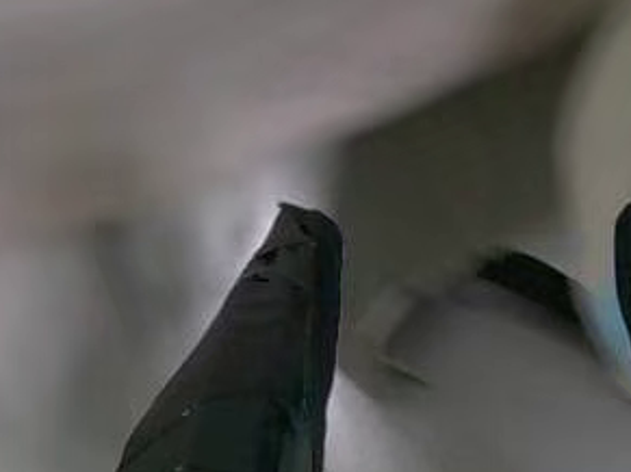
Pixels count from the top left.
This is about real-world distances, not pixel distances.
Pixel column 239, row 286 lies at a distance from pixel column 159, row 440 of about 0.8 inches.
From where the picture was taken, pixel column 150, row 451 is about 2.9 inches away.
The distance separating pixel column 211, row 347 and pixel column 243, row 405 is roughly 0.4 inches.
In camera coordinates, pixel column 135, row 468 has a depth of 2.8 inches.
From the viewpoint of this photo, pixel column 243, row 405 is 2.9 inches away.
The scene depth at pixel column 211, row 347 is 3.2 inches.
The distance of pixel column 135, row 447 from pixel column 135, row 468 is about 0.1 inches.
